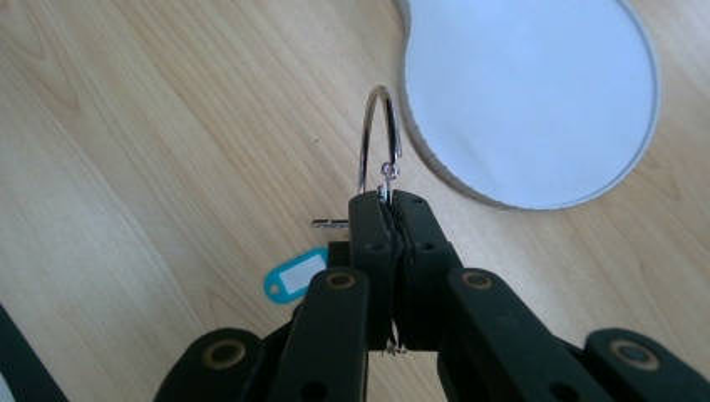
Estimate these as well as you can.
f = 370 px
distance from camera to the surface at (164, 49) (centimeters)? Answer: Around 23.2 centimeters.
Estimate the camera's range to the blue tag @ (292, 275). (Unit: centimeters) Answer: Around 22.3 centimeters.
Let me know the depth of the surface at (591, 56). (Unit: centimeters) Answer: Around 24.0 centimeters.
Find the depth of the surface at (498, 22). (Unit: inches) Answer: Around 9.4 inches.
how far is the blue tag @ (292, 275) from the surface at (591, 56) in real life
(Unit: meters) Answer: Around 0.243 meters.
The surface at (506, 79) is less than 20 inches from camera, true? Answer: Yes.
